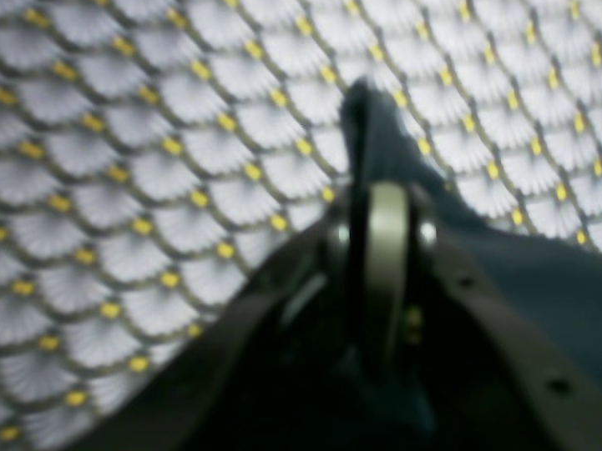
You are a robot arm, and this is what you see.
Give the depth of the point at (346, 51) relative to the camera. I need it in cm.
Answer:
It's 23.6 cm away.
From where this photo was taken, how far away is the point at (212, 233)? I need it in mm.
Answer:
223 mm.
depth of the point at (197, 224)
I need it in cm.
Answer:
It's about 22.3 cm away.
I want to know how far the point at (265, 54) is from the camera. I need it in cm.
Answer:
That's 23.6 cm.
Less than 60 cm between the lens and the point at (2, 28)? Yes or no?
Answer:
Yes.
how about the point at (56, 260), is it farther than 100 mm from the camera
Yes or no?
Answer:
Yes.
